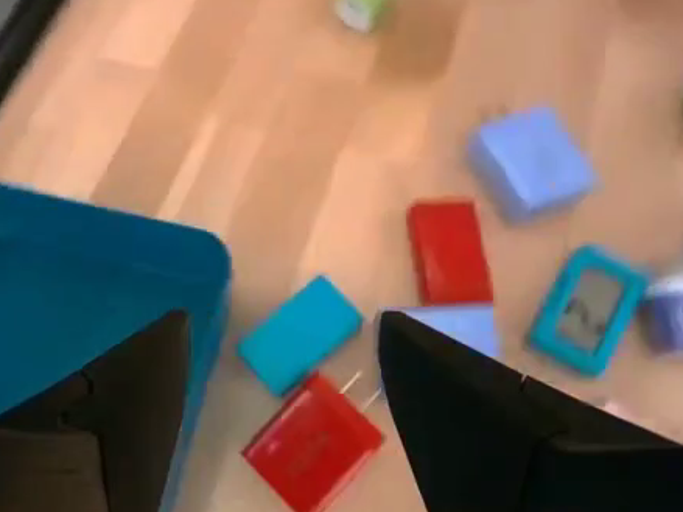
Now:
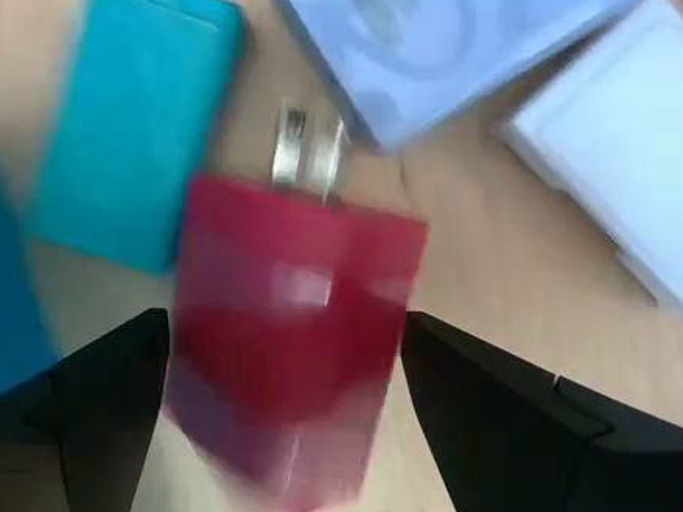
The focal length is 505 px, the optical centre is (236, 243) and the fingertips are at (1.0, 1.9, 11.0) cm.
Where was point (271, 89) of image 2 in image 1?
[358, 355]
